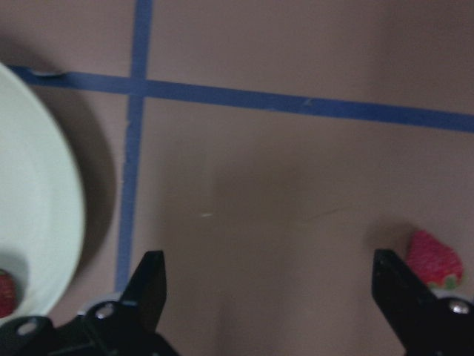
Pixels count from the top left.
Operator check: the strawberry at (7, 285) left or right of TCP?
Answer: left
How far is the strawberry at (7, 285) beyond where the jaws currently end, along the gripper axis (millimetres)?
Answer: 46 mm
